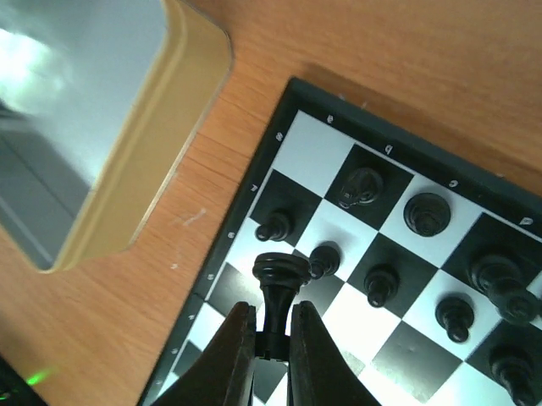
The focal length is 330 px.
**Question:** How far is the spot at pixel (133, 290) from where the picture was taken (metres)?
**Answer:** approx. 0.254 metres

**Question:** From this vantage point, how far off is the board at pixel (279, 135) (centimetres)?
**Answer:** approx. 17.4 centimetres

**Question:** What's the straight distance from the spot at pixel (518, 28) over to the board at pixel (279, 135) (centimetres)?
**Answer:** approx. 11.5 centimetres

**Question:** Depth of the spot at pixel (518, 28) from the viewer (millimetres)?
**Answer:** approx. 142 millimetres

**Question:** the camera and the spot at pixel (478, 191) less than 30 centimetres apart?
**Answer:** yep

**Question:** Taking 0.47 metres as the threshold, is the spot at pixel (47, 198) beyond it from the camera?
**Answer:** nope

